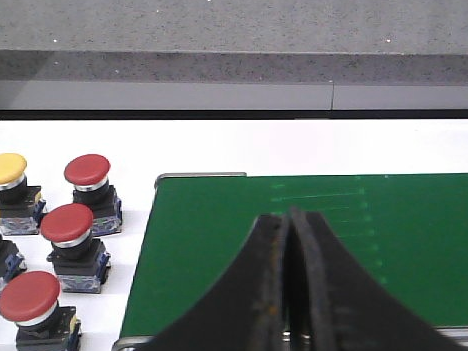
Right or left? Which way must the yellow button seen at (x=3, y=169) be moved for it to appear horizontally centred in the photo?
right
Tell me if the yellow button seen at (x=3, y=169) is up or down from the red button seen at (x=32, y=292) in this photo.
up
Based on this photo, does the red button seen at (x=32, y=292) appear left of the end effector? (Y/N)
Y
